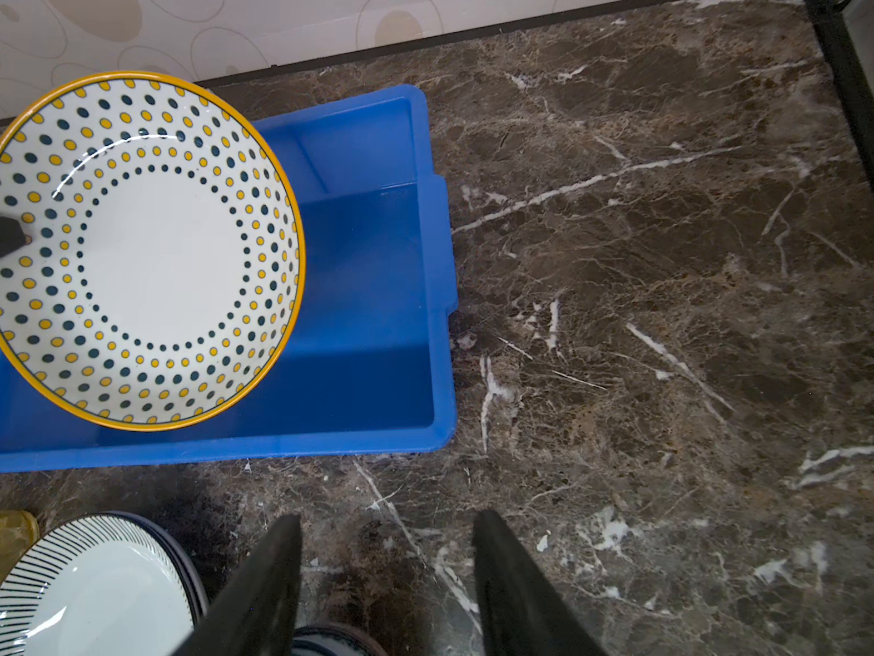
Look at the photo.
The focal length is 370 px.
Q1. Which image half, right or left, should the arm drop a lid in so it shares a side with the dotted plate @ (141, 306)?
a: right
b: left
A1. b

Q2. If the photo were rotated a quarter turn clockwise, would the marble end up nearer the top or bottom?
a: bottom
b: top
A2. a

